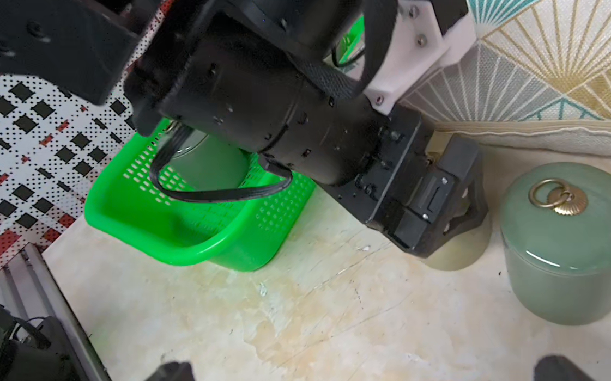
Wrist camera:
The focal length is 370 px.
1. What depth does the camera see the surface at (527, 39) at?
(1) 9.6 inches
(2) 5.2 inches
(1) 9.6 inches
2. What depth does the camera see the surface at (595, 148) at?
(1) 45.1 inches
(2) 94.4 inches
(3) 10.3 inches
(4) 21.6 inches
(3) 10.3 inches
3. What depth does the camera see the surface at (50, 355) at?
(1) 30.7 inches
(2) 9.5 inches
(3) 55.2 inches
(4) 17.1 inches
(4) 17.1 inches
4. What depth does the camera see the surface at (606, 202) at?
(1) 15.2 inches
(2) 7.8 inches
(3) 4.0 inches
(2) 7.8 inches
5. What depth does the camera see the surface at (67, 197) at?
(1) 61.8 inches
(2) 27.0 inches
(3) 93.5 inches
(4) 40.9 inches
(2) 27.0 inches
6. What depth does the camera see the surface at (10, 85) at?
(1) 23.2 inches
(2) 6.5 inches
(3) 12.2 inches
(1) 23.2 inches
